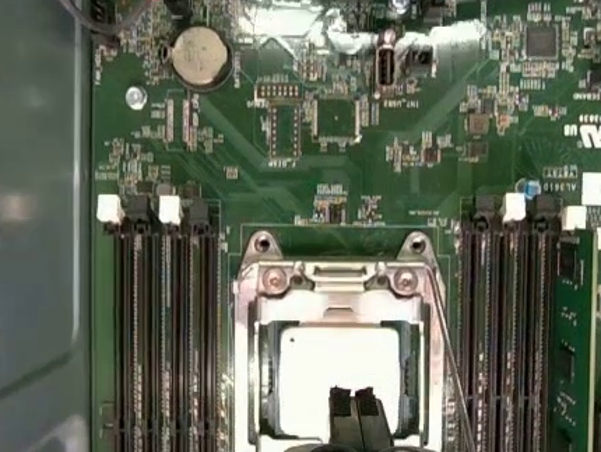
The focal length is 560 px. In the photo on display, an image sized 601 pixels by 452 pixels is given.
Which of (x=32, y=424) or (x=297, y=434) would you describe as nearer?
(x=32, y=424)

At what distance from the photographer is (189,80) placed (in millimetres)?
199

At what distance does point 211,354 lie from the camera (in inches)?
8.07

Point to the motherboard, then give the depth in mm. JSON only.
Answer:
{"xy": [343, 119], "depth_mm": 203}

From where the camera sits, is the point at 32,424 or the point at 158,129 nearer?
the point at 32,424

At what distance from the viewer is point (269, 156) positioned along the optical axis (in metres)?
0.20

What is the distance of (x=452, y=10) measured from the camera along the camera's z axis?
20.1 centimetres

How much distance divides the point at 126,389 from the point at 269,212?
83mm

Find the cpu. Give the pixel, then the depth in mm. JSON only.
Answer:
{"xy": [331, 365], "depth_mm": 197}

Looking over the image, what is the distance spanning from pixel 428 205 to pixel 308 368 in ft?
0.24

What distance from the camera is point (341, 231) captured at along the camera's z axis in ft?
0.67

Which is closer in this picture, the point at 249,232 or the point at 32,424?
the point at 32,424

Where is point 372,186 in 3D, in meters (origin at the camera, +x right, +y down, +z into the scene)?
(0.027, -0.014, 0.203)

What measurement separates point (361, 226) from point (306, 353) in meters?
0.05

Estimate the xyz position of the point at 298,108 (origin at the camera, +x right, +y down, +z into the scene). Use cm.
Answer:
(-0.1, -4.3, 20.4)

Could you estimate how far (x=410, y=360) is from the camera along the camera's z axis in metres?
0.20

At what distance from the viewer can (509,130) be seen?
201mm

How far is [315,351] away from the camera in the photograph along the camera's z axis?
197 mm

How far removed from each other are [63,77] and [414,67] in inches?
4.80
